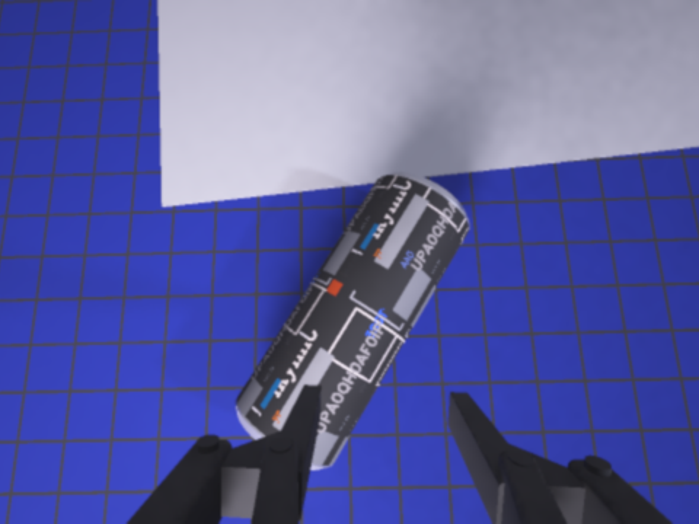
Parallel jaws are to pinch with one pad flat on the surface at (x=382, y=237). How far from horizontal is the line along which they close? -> Around 75 deg
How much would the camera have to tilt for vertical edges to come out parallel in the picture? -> Around 79 deg
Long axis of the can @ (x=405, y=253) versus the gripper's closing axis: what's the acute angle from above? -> Around 61 deg
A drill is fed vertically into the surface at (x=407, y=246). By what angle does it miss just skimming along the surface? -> Around 81 deg
